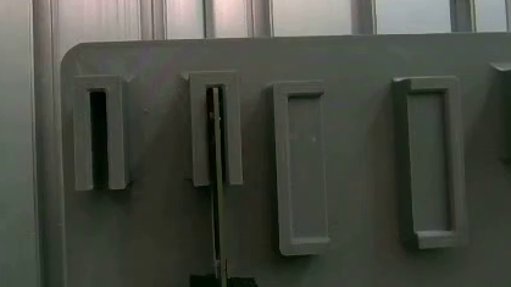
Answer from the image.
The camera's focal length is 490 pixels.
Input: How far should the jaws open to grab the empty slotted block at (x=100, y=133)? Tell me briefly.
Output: My estimate is 1.6cm.
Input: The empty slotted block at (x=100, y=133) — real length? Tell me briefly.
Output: Approximately 3.4cm.
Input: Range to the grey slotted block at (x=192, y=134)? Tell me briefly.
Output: Approximately 15.6cm.
